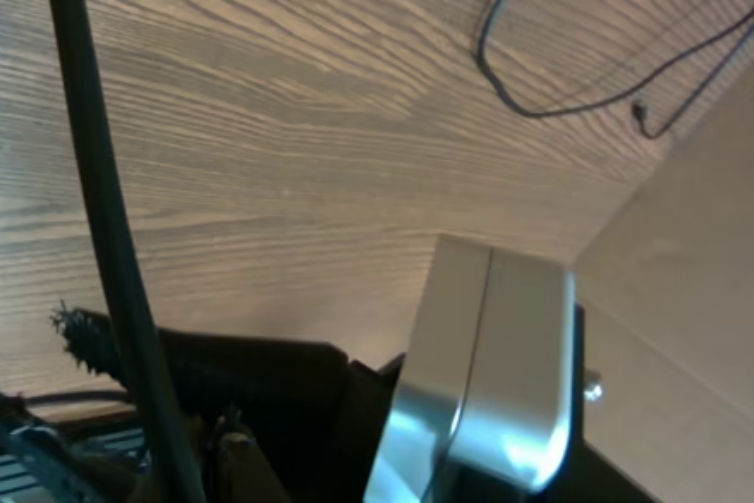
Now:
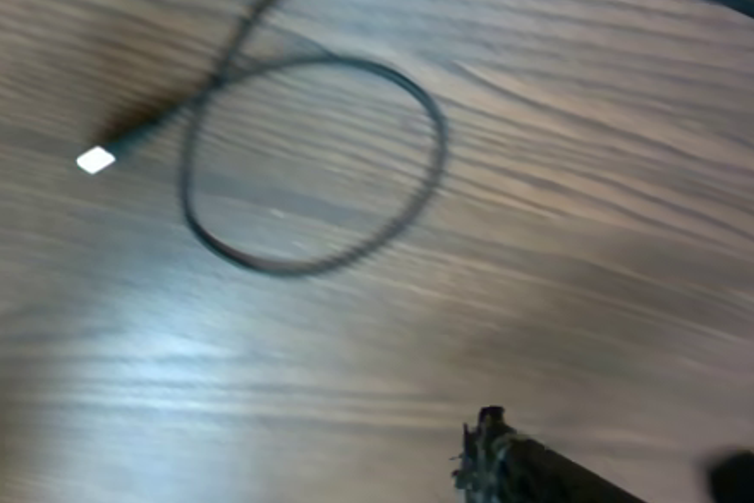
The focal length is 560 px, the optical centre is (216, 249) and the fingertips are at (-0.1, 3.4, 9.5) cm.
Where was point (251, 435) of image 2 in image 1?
out of view
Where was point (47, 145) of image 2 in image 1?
out of view
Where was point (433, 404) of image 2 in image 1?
[47, 215]
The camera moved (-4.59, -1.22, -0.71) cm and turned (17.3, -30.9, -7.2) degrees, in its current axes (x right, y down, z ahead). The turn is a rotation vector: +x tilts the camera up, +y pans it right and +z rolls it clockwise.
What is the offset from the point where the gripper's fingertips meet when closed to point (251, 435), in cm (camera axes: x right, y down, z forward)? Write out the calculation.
Same point in image 1: out of view, so can't triangulate
Depth by eye ≈ 32.1 cm
Right of the camera = (x − centre x) × depth ÷ focal length = (251 − 216) × 32.1 ÷ 560 = 2.0 cm
Down from the camera = (y − centre y) × depth ÷ focal length = (435 − 249) × 32.1 ÷ 560 = 10.7 cm
Offset = (right, down, depth) − fingertips = (2.0, 10.7, 32.1) − (-0.1, 3.4, 9.5) = (2.1, 7.3, 22.6) cm
Between the fingers? no
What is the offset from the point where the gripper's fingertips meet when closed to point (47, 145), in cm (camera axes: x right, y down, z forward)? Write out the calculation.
Same point in image 1: out of view, so can't triangulate
Depth by eye ≈ 25.3 cm
Right of the camera = (x − centre x) × depth ÷ focal length = (47 − 216) × 25.3 ÷ 560 = -7.6 cm
Down from the camera = (y − centre y) × depth ÷ focal length = (145 − 249) × 25.3 ÷ 560 = -4.7 cm
Offset = (right, down, depth) − fingertips = (-7.6, -4.7, 25.3) − (-0.1, 3.4, 9.5) = (-7.5, -8.1, 15.8) cm
Between the fingers? no
